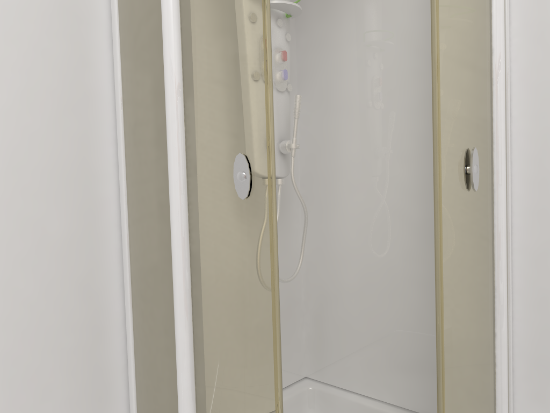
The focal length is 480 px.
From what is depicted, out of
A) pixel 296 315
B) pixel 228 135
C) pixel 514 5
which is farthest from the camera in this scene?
pixel 296 315

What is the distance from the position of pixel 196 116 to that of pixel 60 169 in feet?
1.50

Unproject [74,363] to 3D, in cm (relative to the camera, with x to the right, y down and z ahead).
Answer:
(-58, 45, 137)

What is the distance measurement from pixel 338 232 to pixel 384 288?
29cm

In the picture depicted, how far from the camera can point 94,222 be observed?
4.61 ft

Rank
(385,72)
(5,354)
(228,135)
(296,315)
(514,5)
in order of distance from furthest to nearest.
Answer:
(296,315), (385,72), (514,5), (5,354), (228,135)

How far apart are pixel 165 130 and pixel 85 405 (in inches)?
32.9

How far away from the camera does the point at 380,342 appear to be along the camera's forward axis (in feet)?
6.07

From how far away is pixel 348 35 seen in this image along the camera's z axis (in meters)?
1.87

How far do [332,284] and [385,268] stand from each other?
0.27 metres

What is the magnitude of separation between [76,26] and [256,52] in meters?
0.61

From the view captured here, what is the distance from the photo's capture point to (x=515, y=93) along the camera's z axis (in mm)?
1487

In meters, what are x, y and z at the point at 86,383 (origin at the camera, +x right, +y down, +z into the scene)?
(-0.55, 0.52, 1.39)

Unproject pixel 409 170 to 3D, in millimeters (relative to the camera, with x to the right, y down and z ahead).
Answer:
(486, -132, 1728)

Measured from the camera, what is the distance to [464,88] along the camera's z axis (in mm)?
1177

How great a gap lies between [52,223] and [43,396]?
47cm

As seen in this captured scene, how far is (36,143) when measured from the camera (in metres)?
1.28

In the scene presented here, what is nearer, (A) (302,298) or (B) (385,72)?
(B) (385,72)

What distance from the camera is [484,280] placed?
4.15 ft

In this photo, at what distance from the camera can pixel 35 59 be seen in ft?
4.20

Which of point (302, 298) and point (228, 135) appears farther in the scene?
point (302, 298)

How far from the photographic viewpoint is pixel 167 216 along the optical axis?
124cm
